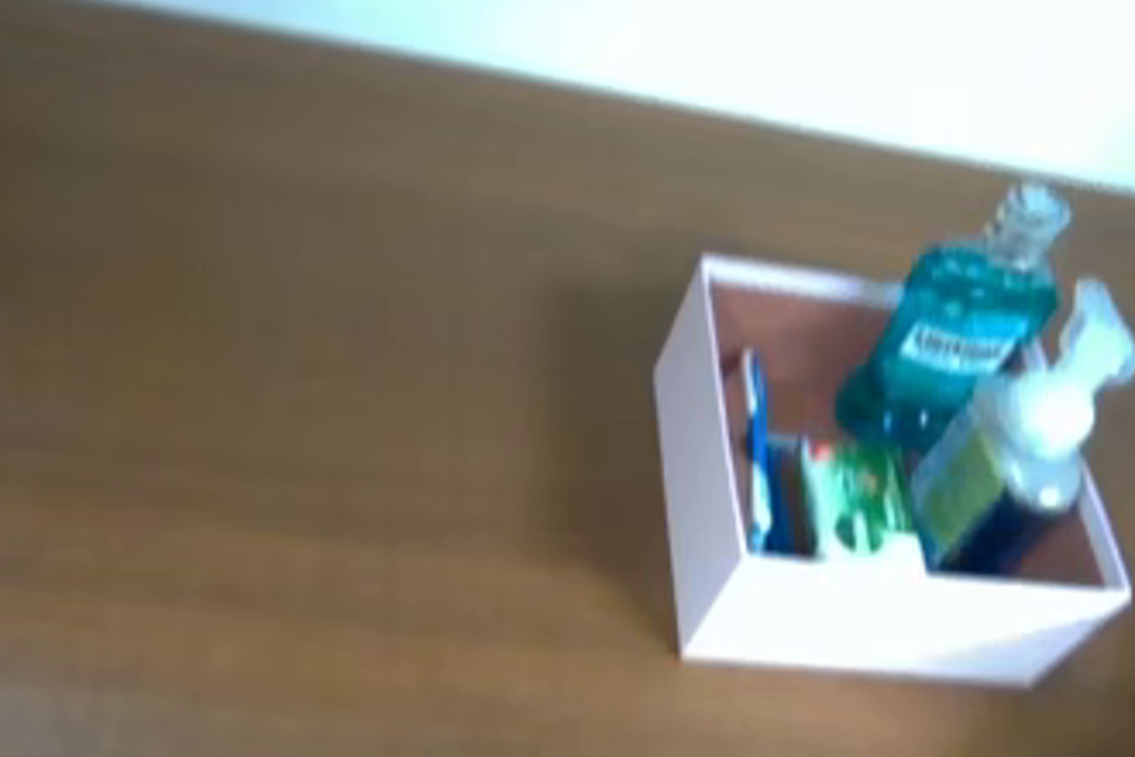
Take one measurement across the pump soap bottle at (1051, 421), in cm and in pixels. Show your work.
True span ≈ 14.9 cm
Edges: (929, 557), (1129, 335)
Span in the image = √((1129 - 929)² + (557 - 335)²) = 299 px
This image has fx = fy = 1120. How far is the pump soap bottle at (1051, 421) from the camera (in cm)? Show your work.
Depth = focal length × true span / span in the image = 1120 × 14.9 / 299 = 55.8 cm
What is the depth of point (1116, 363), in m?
0.50
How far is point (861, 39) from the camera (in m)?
0.80
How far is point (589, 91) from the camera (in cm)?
81.9
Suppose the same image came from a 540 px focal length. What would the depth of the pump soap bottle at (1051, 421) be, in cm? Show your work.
Depth = focal length × true span / span in the image = 540 × 14.9 / 299 = 26.9 cm
